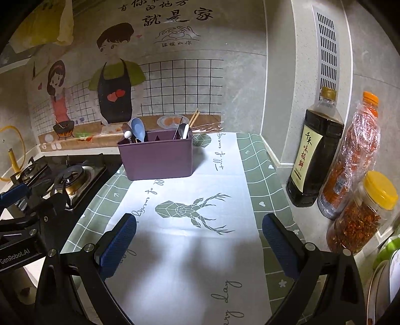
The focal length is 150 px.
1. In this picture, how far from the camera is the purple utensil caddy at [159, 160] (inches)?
14.4 in
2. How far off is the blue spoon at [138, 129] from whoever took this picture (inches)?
15.0 in
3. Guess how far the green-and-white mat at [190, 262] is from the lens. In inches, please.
8.3 in
